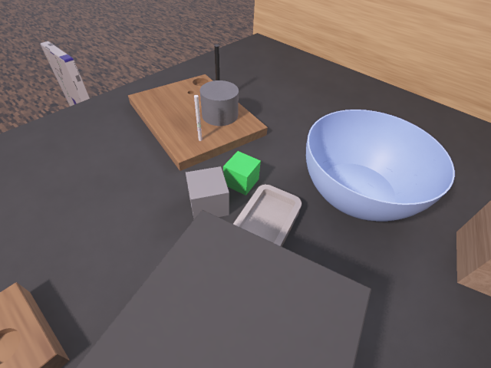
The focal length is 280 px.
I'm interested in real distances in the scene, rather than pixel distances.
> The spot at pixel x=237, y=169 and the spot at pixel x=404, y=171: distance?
6.9 inches
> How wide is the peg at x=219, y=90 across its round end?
1.8 inches
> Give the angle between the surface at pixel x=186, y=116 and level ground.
0 deg
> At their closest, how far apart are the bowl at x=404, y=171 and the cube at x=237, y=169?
1.8 inches
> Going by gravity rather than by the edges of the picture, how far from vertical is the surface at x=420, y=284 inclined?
90 deg
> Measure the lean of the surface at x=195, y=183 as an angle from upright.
90 deg
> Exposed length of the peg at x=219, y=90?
1.4 inches
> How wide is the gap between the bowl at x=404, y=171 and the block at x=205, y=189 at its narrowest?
3.0 inches
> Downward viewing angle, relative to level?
48 deg
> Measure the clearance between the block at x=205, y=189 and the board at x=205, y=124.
1.5 inches
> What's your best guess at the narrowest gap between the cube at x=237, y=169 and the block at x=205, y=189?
0.3 inches
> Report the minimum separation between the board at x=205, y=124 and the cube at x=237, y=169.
1.2 inches
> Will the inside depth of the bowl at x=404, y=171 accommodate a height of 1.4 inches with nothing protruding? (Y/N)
Y
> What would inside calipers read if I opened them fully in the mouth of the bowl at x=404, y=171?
4.9 inches
